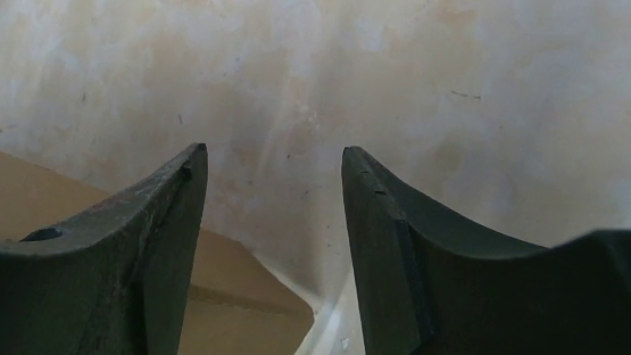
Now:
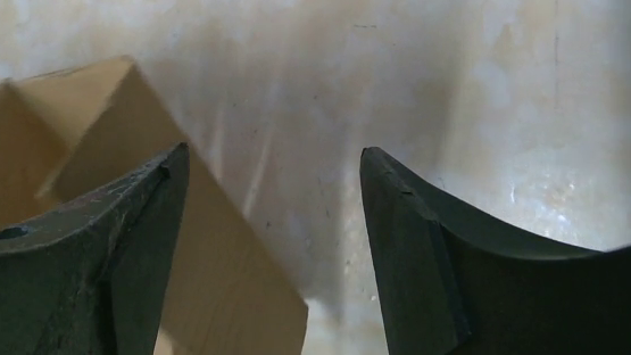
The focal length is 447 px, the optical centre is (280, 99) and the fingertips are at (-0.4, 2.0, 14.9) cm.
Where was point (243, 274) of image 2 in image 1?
out of view
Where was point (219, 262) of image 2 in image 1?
out of view
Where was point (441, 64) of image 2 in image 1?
[564, 164]
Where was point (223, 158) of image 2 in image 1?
[266, 214]
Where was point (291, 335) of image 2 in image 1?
out of view
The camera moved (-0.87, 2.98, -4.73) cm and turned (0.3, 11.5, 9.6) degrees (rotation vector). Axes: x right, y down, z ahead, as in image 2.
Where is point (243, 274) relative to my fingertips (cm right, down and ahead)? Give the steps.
Match in image 1: out of view, so can't triangulate
Depth by eye: about 18.7 cm
Right of the camera = (x - centre x) * depth / focal length = (243 - 280) * 18.7 / 447 = -1.5 cm
Down from the camera = (y - centre y) * depth / focal length = (274 - 99) * 18.7 / 447 = 7.3 cm
Offset = (right, down, depth) - fingertips = (-1.5, 7.3, 18.7) - (-0.4, 2.0, 14.9) = (-1.1, 5.3, 3.8) cm
Between the fingers? no
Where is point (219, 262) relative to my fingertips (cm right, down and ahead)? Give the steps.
Match in image 1: out of view, so can't triangulate
Depth by eye: about 17.3 cm
Right of the camera = (x - centre x) * depth / focal length = (219 - 280) * 17.3 / 447 = -2.4 cm
Down from the camera = (y - centre y) * depth / focal length = (262 - 99) * 17.3 / 447 = 6.3 cm
Offset = (right, down, depth) - fingertips = (-2.4, 6.3, 17.3) - (-0.4, 2.0, 14.9) = (-2.0, 4.3, 2.4) cm
Between the fingers? no
